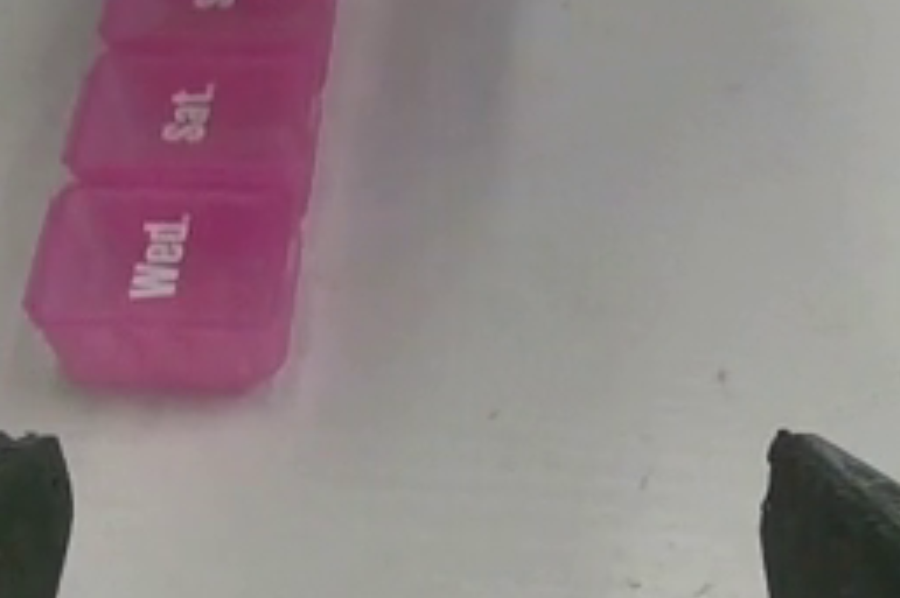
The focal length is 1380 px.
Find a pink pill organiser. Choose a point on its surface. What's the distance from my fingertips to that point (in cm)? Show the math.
Where the fingertips would meet: pixel (405, 470), depth ≈ 14.9 cm
Pink pill organiser: pixel (166, 271), depth ≈ 20.8 cm
Ahead = object depth − fingertip depth = 20.8 − 14.9 = 5.9 cm
Right of the fingertips ≈ -3.6 cm
Down from the fingertips ≈ -2.3 cm
Straight-line distance = √(ahead² + right² + down²) = √(5.9² + (-3.6)² + (-2.3)²) = 7.3 cm
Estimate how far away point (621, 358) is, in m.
0.22
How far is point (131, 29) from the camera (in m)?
0.24
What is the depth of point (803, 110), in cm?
24.5
